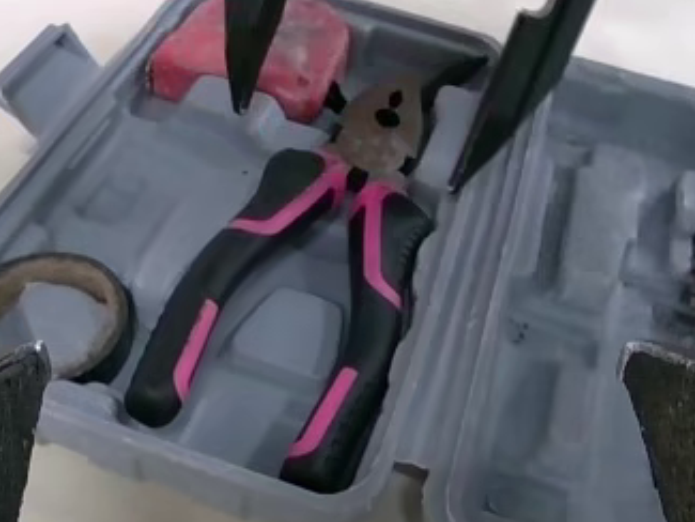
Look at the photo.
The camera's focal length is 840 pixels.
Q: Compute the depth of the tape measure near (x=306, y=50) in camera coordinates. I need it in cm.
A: Roughly 28.4 centimetres from the viewpoint.
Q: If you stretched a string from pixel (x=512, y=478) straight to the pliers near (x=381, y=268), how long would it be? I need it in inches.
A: Close to 2.5 inches.
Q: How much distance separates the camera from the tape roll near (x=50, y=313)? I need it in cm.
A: Roughly 20.5 centimetres.
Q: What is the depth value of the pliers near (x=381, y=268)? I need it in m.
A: The pliers near (x=381, y=268) sits about 0.226 metres away.
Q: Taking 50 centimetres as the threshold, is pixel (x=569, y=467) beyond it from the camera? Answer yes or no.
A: no
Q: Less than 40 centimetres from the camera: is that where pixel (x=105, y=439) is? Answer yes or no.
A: yes
